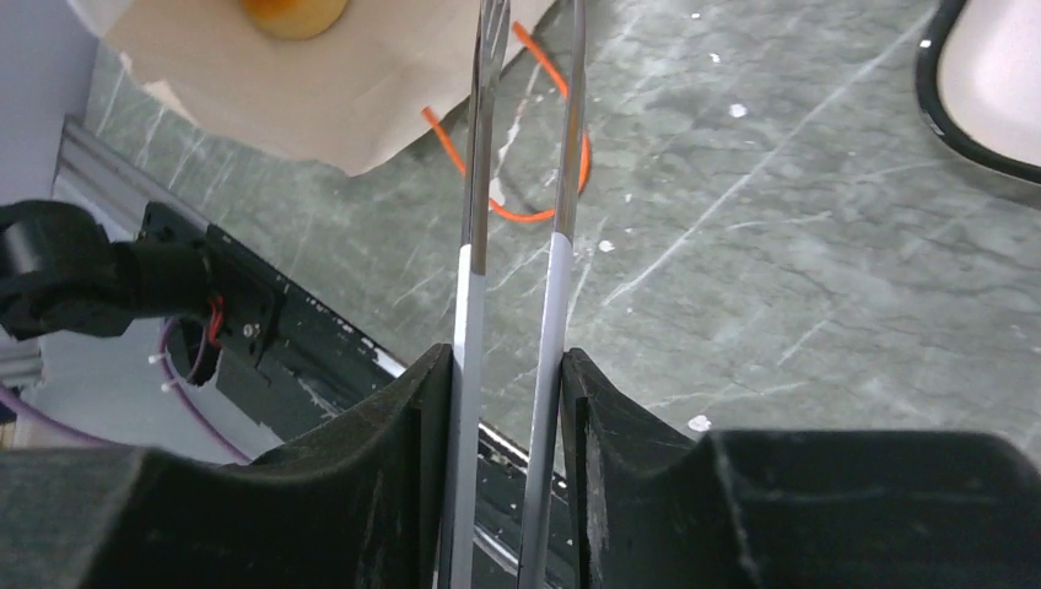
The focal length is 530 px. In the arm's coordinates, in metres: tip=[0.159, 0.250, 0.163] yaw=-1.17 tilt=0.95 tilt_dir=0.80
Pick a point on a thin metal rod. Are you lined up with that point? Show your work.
Thin metal rod: pixel (468, 371)
Where the gripper would land if it went straight down: (657, 323)
Error right in the picture ≈ 0.001 m
Error up in the picture ≈ 0.000 m
Picture right, in the arm's axes = (cos(yaw), sin(yaw)) = (cos(-1.17), sin(-1.17)) = (0.390, -0.921)
Picture up, in the arm's axes = (-sin(yaw), cos(yaw)) = (0.921, 0.390)
Move = error right × picture right + error up × picture up = 0.001 × (0.390, -0.921) + 0.000 × (0.921, 0.390) = (0.000, -0.001) m
Goal = tip + move = (0.159, 0.250) + (0.000, -0.001) = (0.159, 0.249) m
Distance to move = √(0.000² + (-0.001)²) = 0.001 m
Lined up (within 0.02 m)? 0.001 < 0.02, so yes
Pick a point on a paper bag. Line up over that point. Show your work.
Paper bag: pixel (319, 98)
Where the gripper would land if it went straight down: (657, 323)
Error right in the picture ≈ -0.199 m
Error up in the picture ≈ 0.135 m
Picture right, in the arm's axes = (cos(yaw), sin(yaw)) = (cos(-1.17), sin(-1.17)) = (0.390, -0.921)
Picture up, in the arm's axes = (-sin(yaw), cos(yaw)) = (0.921, 0.390)
Move = error right × picture right + error up × picture up = -0.199 × (0.390, -0.921) + 0.135 × (0.921, 0.390) = (0.047, 0.236) m
Goal = tip + move = (0.159, 0.250) + (0.047, 0.236) = (0.206, 0.486) m
Distance to move = √(0.047² + 0.236²) = 0.241 m
Lined up before moving (within 0.02 m)? 0.241 ≥ 0.02, so no
